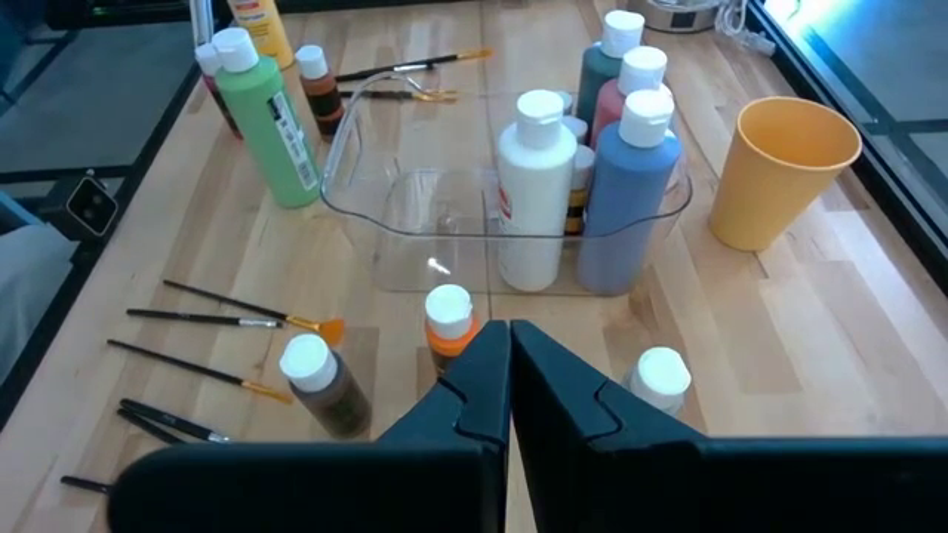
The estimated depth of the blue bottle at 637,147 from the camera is 280 mm.
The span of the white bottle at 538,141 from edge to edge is 44 mm.
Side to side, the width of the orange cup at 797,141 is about 76 mm.
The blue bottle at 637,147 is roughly 44 mm across.
